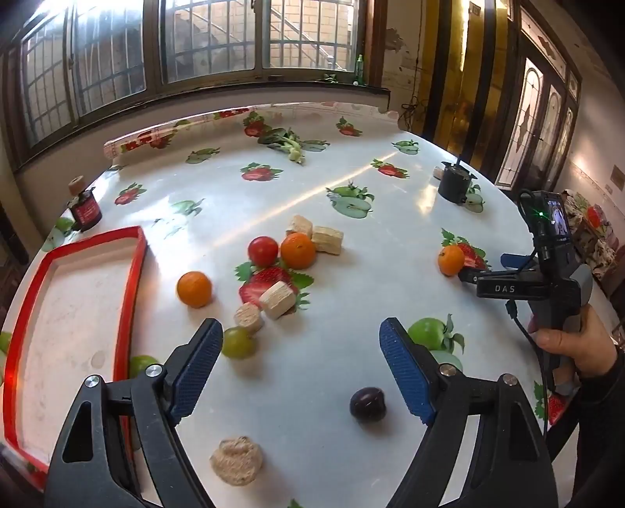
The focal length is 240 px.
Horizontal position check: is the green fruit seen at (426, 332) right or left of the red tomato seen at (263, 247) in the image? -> Right.
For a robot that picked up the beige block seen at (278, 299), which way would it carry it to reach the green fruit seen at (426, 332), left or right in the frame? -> Right.
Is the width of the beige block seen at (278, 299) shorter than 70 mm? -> Yes.
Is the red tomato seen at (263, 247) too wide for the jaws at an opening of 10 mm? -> Yes.
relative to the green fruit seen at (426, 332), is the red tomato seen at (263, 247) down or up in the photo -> Up.
